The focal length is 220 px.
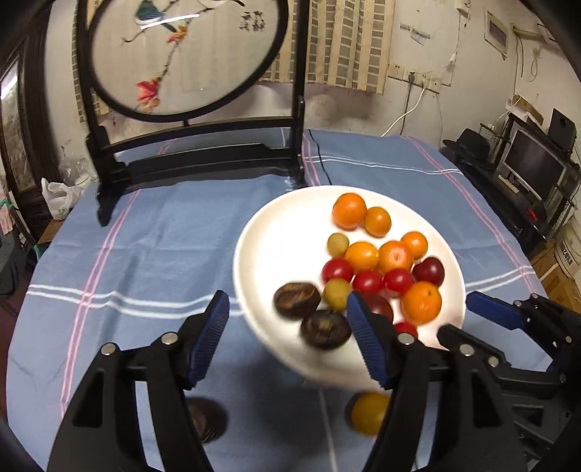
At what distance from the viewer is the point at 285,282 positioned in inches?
8.78

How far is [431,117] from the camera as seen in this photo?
892mm

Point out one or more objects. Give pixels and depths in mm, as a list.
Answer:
- white plate (276, 232): 258 mm
- small yellow-green fruit (336, 293): 185 mm
- yellow-orange fruit (368, 413): 117 mm
- blue striped tablecloth (152, 246): 252 mm
- dark plum (428, 271): 199 mm

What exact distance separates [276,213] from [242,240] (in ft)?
0.212

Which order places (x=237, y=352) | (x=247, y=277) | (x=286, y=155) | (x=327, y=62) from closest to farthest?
1. (x=237, y=352)
2. (x=247, y=277)
3. (x=286, y=155)
4. (x=327, y=62)

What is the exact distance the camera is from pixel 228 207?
31.4cm

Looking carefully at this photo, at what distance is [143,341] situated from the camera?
0.168m

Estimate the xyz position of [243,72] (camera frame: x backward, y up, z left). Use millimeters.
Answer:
(-244, 233, 60)

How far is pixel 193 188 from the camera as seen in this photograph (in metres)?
0.339

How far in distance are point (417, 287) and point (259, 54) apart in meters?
0.347

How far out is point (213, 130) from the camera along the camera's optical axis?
0.956ft

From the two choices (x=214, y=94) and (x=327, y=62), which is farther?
(x=327, y=62)

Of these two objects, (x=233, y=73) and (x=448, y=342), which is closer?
(x=448, y=342)

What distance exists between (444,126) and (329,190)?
3.914 feet

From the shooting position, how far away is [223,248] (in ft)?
0.840

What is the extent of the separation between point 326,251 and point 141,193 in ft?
1.071

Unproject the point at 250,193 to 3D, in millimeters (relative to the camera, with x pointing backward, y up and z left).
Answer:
(-341, 72, 58)

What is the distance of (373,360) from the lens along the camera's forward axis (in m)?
0.075
